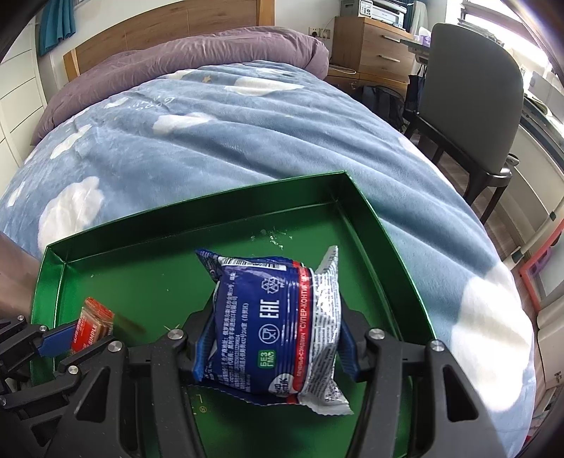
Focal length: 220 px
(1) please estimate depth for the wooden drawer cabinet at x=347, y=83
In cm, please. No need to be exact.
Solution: Roughly 105cm from the viewpoint.
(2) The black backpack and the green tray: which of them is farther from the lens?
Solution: The more distant is the black backpack.
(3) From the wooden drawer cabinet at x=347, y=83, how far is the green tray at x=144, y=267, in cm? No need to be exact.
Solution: About 143cm, straight-line.
